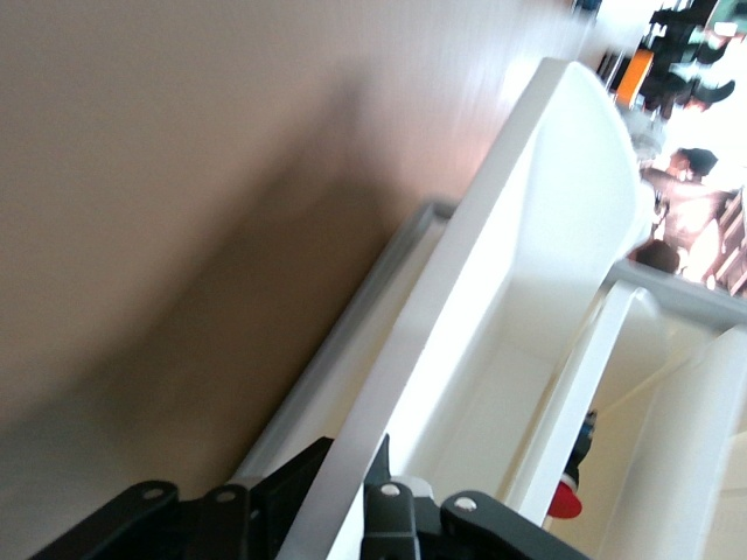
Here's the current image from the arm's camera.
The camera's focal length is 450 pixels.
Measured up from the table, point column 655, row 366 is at 20 cm.
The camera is 12 cm above the table.
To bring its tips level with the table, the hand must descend 8 cm.
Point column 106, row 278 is 0 cm above the table.
